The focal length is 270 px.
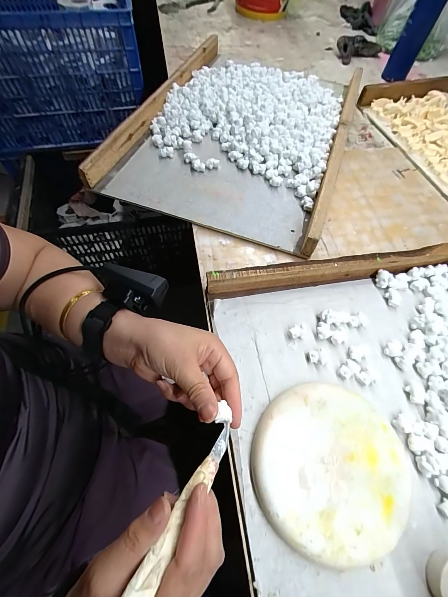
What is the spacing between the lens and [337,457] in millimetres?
290

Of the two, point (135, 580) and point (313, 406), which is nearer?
point (135, 580)

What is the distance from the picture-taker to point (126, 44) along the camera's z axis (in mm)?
885

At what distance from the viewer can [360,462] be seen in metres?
0.288

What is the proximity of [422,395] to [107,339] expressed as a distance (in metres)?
0.368

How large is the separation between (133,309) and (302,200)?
0.351 m

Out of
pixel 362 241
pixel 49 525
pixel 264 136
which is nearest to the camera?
pixel 49 525

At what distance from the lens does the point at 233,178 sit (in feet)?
1.662

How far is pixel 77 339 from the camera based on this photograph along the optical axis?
0.283 m

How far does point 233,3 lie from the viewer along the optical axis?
0.895 m

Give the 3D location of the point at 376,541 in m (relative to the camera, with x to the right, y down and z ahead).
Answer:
(0.144, 0.230, 0.257)

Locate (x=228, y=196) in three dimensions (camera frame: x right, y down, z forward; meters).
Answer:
(0.007, -0.181, 0.483)

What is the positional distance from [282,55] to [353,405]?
0.923 m

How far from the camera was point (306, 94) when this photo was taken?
0.616 meters

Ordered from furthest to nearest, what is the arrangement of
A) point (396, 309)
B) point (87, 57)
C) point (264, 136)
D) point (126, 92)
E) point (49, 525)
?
1. point (126, 92)
2. point (87, 57)
3. point (264, 136)
4. point (396, 309)
5. point (49, 525)

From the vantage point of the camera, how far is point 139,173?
495 millimetres

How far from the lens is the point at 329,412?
311 mm

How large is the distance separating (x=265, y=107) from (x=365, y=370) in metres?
0.546

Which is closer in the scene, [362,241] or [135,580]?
[135,580]

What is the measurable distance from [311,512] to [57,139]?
4.567 feet

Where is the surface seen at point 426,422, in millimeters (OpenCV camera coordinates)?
(235, 144, 316)

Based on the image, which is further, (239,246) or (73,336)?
(239,246)

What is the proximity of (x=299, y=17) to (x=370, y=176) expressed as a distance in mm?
774
